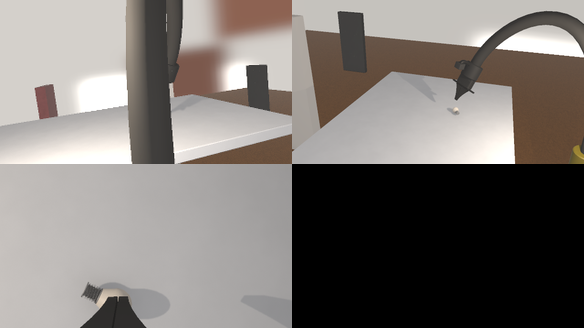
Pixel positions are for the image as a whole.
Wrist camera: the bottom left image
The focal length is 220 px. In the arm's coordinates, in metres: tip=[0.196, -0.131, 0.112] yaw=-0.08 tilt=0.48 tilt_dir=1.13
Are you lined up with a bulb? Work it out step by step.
Bulb: at (103, 294)
Spot straight below the gripper: (112, 294)
Error right in the image ≈ -0.007 m
Error up in the image ≈ -0.001 m
Image right, in the arm's axes = (cos(yaw), sin(yaw)) = (cos(-0.08), sin(-0.08)) = (0.997, -0.080)
Image up, in the arm's axes = (-sin(yaw), cos(yaw)) = (0.080, 0.997)
Move = error right * image right + error up * image up = -0.007 * (0.997, -0.080) + (-0.001) * (0.080, 0.997) = (-0.007, 0.000) m
Target = tip + move = (0.196, -0.131) + (-0.007, 0.000) = (0.189, -0.131) m
Length of the move = sqrt((-0.007)^2 + 0.000^2) = 0.007 m
Lined up (within 0.02 m)? 0.007 < 0.02, so yes
